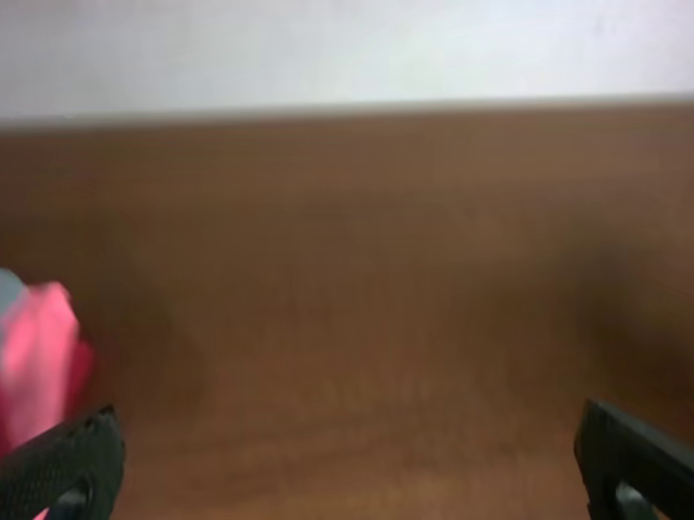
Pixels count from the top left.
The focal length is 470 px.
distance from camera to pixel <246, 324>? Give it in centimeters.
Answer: 37.7 centimeters
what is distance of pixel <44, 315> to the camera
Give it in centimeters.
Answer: 32.1 centimeters
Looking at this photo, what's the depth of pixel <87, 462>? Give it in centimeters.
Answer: 8.3 centimeters
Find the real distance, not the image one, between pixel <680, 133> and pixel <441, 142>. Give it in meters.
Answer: 0.319 meters
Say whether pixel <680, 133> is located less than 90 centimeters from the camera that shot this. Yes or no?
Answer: yes
